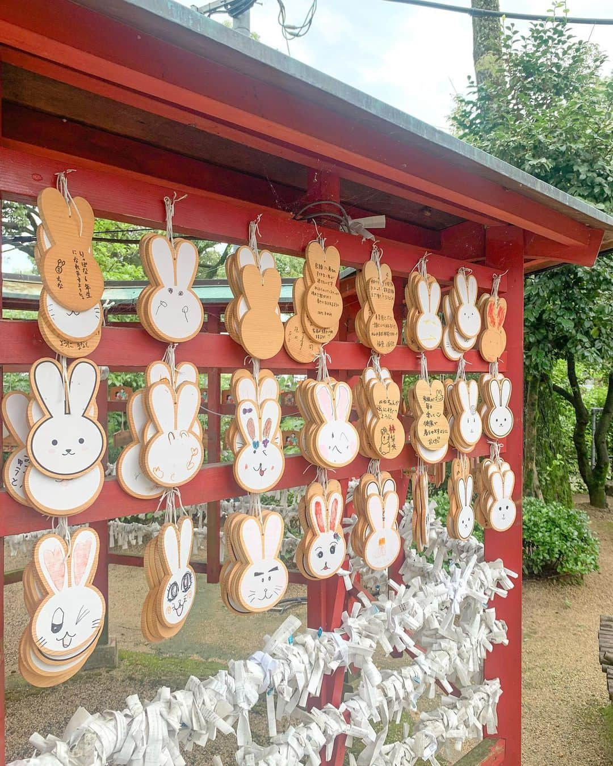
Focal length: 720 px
<question>How far would I have to move to get from the rabbit ear at pixel <49, 385> to the white rabbit face cutout at pixel <68, 596> in a straight line?
(A) 0.208 m
(B) 0.114 m</question>
<answer>A</answer>
<question>What's nearer the camera in this picture, the surface at <74, 336> or the surface at <438, 172>?
(A) the surface at <74, 336>
(B) the surface at <438, 172></question>
<answer>A</answer>
<question>How far away does the rabbit ear at pixel <49, 385> sit from the point where this was shot?
(A) 1.426 m
(B) 0.693 m</question>
<answer>B</answer>
<question>Tell me the distance from the camera to the white rabbit face cutout at pixel <68, 596>.
(A) 0.703 m
(B) 1.083 m
(C) 1.668 m
(D) 2.569 m</question>
<answer>A</answer>
<question>From where the camera sits, does the surface at <313, 418> lie nearer than the surface at <37, 496>?
(A) Yes
(B) No</question>
<answer>B</answer>
<question>Please give distance of the surface at <313, 418> from the surface at <74, 336>.
(A) 0.333 m
(B) 0.187 m
(C) 0.059 m
(D) 0.105 m</question>
<answer>A</answer>
